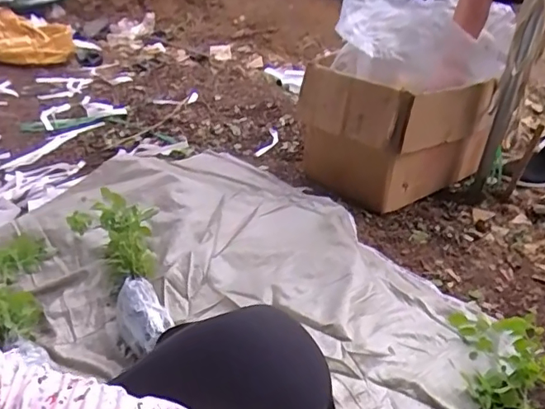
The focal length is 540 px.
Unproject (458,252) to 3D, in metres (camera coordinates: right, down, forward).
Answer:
(0.424, 0.110, 1.224)

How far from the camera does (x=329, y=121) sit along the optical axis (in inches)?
50.96

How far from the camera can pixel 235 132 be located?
5.562 feet

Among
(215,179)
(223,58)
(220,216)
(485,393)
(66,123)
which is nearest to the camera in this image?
(485,393)

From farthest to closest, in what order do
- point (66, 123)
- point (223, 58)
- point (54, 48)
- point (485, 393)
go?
1. point (223, 58)
2. point (54, 48)
3. point (66, 123)
4. point (485, 393)

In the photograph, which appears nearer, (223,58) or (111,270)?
(111,270)

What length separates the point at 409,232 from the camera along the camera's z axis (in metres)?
1.284

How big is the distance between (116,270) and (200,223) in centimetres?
22.5

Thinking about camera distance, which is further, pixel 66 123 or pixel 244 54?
pixel 244 54

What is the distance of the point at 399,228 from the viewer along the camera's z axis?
1.293m

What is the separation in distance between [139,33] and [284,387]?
2335mm

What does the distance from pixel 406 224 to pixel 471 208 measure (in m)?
0.221

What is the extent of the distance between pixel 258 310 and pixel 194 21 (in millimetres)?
2252

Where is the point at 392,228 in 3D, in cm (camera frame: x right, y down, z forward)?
(28.8, 5.6, 128.7)

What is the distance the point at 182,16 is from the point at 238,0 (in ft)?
0.886

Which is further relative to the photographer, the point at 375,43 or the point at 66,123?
the point at 66,123

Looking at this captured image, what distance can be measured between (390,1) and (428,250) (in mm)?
593

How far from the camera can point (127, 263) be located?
1019 millimetres

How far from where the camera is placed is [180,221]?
118.4 cm

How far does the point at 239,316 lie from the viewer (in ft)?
1.274

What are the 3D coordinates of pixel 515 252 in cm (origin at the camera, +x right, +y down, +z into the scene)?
(56.3, 11.2, 124.4)

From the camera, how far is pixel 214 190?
1.271m

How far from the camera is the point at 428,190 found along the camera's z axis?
4.703 feet
